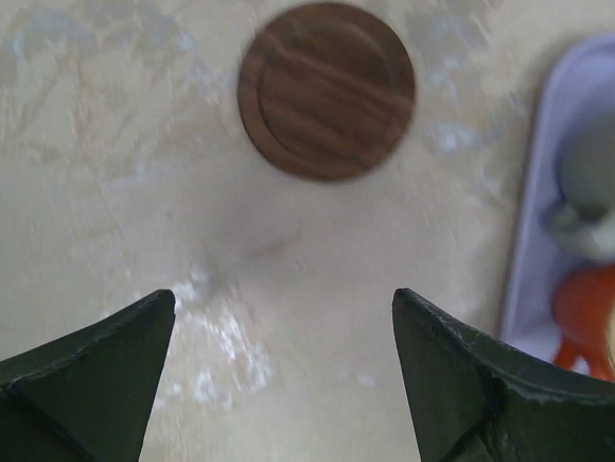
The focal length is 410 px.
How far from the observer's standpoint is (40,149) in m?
0.206

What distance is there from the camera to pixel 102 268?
21.3 centimetres

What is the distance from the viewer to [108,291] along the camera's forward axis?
0.704 ft

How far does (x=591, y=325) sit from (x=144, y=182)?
0.221 metres

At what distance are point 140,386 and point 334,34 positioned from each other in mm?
178

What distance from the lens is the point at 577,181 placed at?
0.199 metres

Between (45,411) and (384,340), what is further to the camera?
(384,340)

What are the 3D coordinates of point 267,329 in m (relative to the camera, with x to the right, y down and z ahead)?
(-0.021, 0.053, 0.221)

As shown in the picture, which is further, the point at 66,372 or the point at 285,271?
the point at 285,271

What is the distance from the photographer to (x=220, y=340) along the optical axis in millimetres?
220

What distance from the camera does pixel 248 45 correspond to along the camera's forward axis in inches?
8.05

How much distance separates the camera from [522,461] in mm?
64

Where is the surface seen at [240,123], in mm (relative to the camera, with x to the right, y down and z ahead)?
(-35, -55, 211)

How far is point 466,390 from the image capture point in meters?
0.085

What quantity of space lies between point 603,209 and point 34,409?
214 mm

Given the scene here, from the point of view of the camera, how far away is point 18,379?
7.0cm

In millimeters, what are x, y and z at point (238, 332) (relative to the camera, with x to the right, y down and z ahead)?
(-37, 54, 220)

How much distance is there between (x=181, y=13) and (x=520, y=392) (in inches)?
8.53

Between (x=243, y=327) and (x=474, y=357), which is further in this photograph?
(x=243, y=327)

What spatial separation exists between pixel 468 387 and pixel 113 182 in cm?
19.1

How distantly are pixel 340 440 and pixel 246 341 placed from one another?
7.7 centimetres
